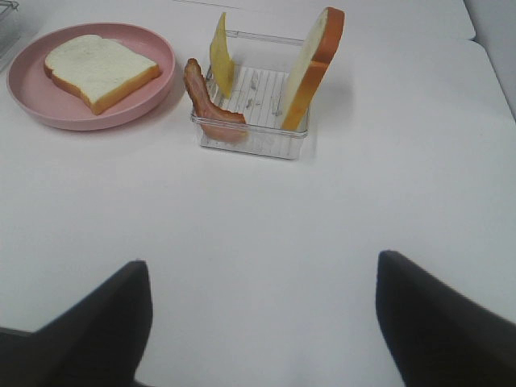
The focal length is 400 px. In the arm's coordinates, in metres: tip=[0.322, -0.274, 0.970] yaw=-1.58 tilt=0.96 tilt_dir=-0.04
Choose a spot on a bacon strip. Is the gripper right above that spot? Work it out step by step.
Bacon strip: at (205, 108)
Going straight down, the gripper lands: below the picture
Error right in the picture ≈ -0.041 m
Error up in the picture ≈ 0.280 m
Picture right, in the arm's axes = (cos(yaw), sin(yaw)) = (cos(-1.58), sin(-1.58)) = (-0.009, -1.000)
Picture up, in the arm's axes = (-sin(yaw), cos(yaw)) = (1.000, -0.009)
Move = error right × picture right + error up × picture up = -0.041 × (-0.009, -1.000) + 0.280 × (1.000, -0.009) = (0.280, 0.038) m
New position = tip + move = (0.322, -0.274) + (0.280, 0.038) = (0.602, -0.236) m
Distance to move = √(0.280² + 0.038²) = 0.283 m
Lined up (within 0.02 m)? 0.283 ≥ 0.02, so no
